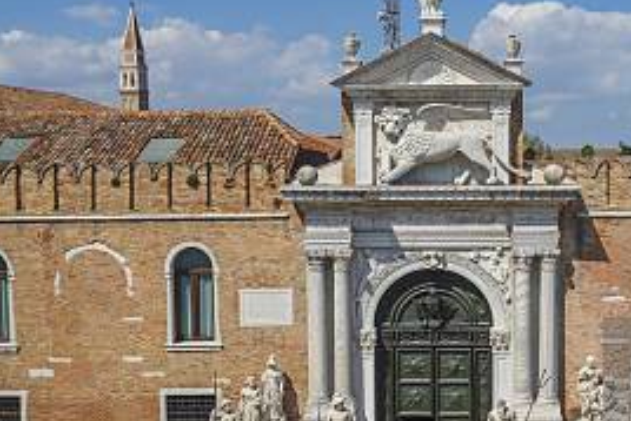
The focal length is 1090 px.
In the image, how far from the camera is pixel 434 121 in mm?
22802

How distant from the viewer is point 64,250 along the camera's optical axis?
24487mm

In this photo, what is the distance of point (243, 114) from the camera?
28.1m

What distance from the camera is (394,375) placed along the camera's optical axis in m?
23.6

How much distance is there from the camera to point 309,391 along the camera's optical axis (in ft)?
77.0

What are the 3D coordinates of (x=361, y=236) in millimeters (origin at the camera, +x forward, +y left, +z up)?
(23095, -982, -550)

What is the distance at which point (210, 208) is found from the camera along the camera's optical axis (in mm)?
23950

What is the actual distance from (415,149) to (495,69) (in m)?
2.37

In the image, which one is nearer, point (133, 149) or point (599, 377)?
point (599, 377)

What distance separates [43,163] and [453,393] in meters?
10.4

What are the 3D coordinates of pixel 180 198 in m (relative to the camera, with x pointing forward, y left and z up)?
(24.06, 2.86, 0.25)

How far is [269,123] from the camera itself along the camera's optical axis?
27.5m

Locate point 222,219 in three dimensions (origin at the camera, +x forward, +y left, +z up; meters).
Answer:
(23.83, 1.95, -0.21)

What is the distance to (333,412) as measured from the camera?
19304 mm

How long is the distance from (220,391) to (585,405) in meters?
7.80

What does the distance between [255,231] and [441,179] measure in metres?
4.16

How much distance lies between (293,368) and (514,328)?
16.1 ft

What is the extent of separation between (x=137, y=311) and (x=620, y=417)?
10.8m

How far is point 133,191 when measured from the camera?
24198 millimetres
